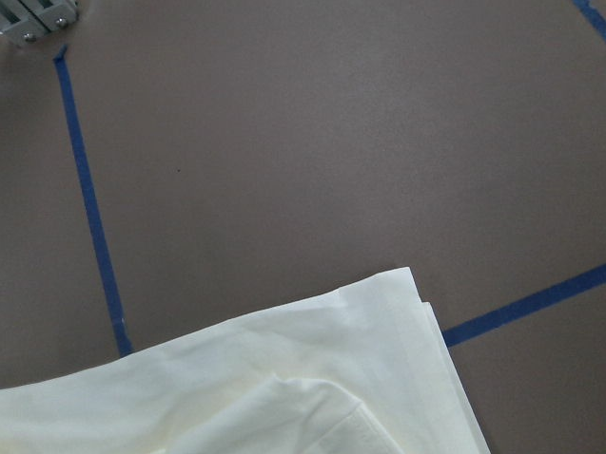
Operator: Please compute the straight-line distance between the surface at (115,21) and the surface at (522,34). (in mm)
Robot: 344 millimeters
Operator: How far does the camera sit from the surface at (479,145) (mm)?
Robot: 300 millimeters
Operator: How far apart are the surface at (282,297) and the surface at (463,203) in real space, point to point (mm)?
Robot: 135 millimeters
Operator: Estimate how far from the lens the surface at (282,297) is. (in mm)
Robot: 291 millimeters
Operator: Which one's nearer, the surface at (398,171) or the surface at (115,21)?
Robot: the surface at (398,171)
